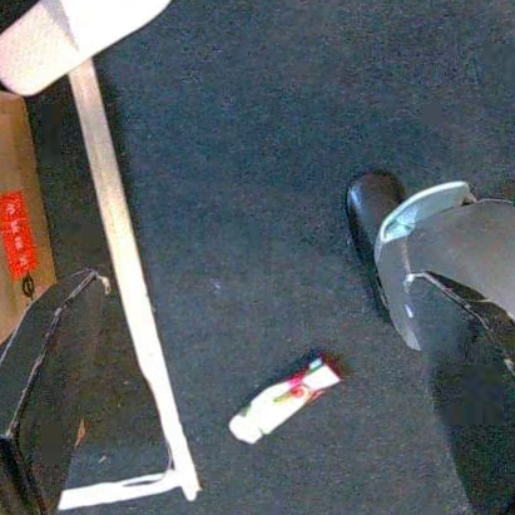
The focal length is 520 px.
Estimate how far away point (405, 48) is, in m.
0.58
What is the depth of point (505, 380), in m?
0.08
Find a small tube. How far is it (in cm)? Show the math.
Pixel: (285, 399)
Edges: (234, 435), (333, 362)
Apparent size = √((333 - 234)² + (435 - 362)²) = 123 px
True size ≈ 16.0 cm
Depth = focal length · true size / apparent size = 520 · 16.0 / 123 = 67.6 cm
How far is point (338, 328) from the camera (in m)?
0.63
